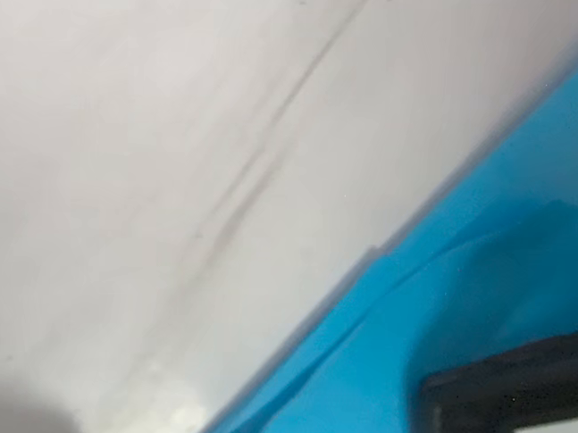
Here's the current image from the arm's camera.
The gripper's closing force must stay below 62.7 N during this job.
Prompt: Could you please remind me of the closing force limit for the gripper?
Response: Below 62.7 N.

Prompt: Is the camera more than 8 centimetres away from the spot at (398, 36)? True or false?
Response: true

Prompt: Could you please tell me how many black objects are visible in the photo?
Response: There is one black object visible.

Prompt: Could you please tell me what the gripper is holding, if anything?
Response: Nothing that can be clearly seen.

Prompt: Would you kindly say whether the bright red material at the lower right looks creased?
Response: It's bright blue, not red, and looks creased.

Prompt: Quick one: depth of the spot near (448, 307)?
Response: roughly 15 centimetres

